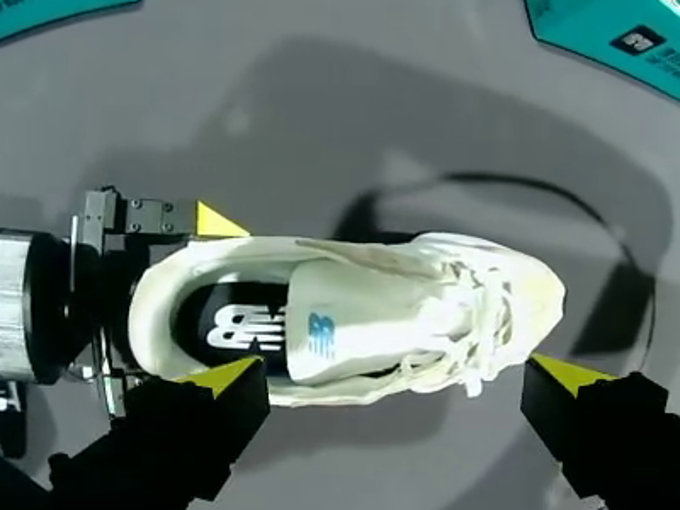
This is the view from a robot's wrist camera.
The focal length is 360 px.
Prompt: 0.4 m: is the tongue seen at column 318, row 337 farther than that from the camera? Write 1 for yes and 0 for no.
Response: 0

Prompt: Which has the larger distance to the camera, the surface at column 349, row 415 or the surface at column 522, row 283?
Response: surface at column 349, row 415

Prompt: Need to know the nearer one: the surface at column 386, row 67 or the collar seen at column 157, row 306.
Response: collar seen at column 157, row 306

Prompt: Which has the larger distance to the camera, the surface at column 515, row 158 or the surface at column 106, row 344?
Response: surface at column 515, row 158

